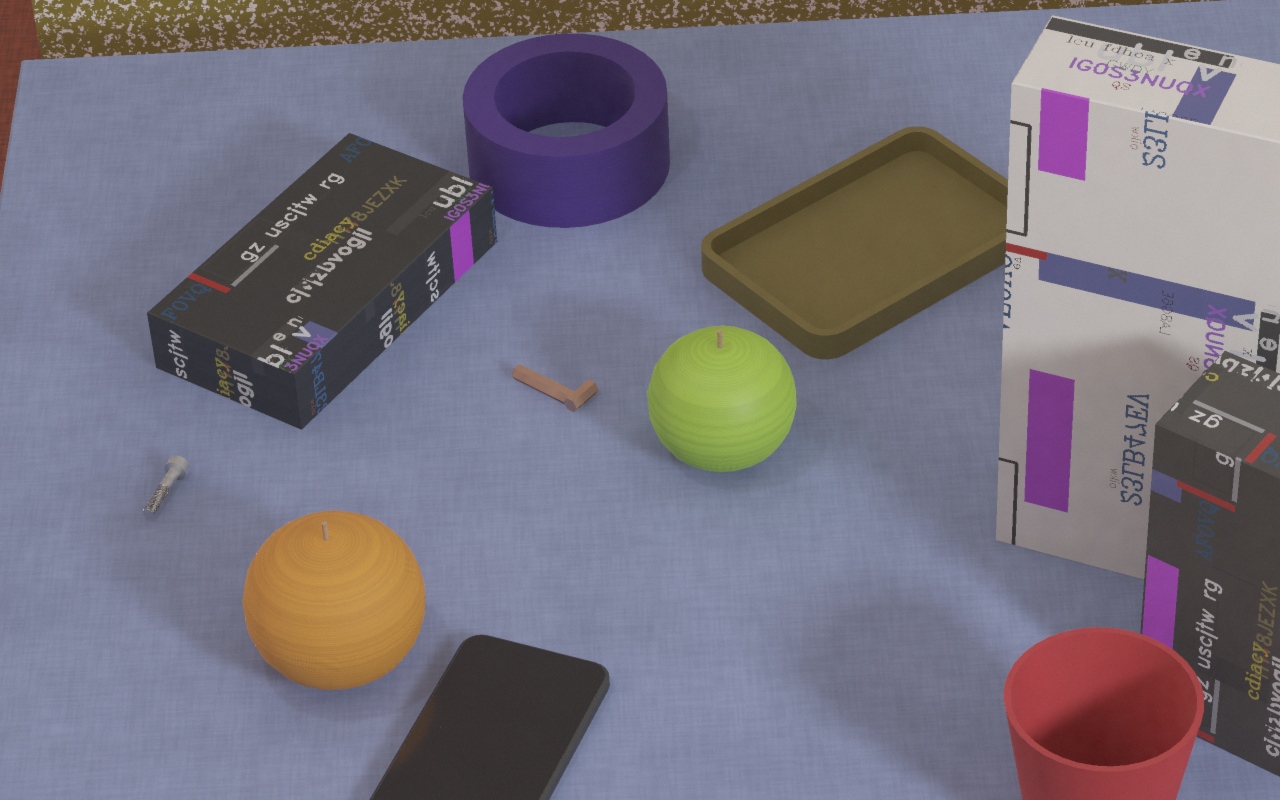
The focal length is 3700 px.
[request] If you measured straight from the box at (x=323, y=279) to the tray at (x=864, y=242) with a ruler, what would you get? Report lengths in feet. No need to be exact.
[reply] 1 foot
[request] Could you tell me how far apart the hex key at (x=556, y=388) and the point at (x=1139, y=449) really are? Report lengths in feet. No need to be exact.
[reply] 1 foot
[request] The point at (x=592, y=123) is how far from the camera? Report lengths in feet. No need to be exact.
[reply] 7 feet
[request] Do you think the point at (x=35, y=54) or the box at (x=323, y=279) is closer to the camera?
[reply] the box at (x=323, y=279)
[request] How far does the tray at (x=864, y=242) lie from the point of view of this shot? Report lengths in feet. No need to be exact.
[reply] 6 feet
